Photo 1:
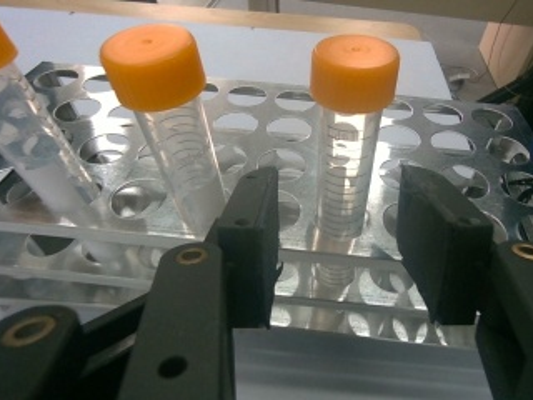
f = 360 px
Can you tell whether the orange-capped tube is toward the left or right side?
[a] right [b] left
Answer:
a
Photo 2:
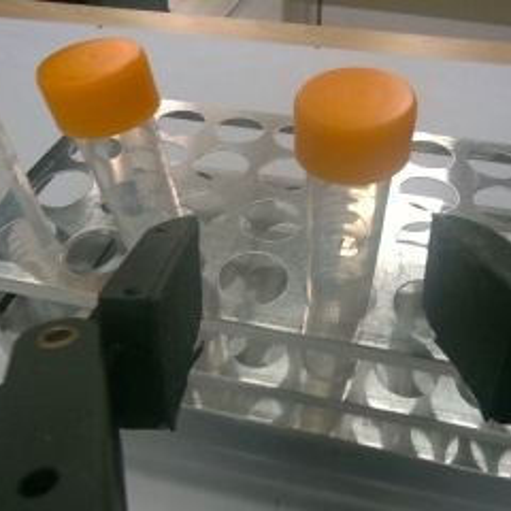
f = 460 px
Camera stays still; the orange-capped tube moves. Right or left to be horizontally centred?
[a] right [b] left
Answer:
a
